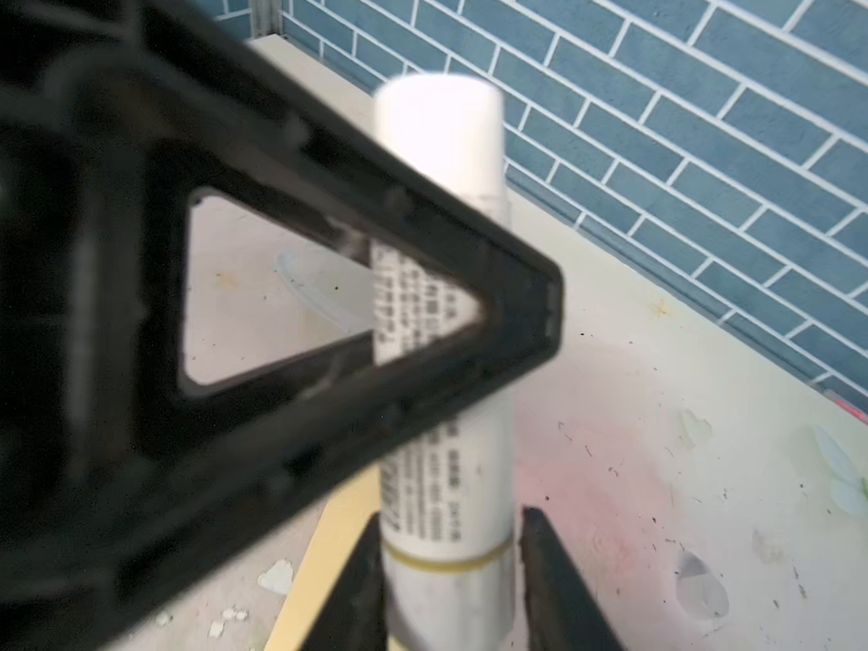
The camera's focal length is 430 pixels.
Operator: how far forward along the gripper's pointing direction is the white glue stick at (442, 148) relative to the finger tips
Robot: 9 millimetres
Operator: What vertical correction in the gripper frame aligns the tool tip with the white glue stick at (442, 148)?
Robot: 75 millimetres up
